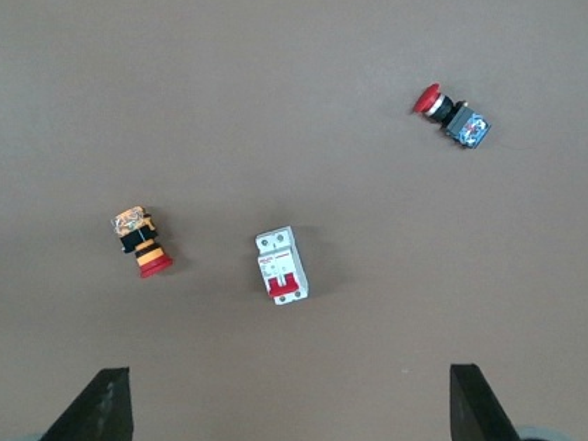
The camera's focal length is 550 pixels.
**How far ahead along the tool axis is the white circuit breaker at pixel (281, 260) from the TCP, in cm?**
In the pointing direction, the distance still to close between the jaws and the white circuit breaker at pixel (281, 260) is 39.4 cm.

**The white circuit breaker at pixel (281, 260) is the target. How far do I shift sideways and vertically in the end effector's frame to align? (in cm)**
The sideways and vertical offset from the gripper's axis to the white circuit breaker at pixel (281, 260) is 3.2 cm to the left and 7.2 cm down.

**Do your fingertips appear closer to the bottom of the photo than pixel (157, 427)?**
No.

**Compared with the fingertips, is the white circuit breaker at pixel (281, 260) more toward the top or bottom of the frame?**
The white circuit breaker at pixel (281, 260) is closer to the top edge than the fingertips.

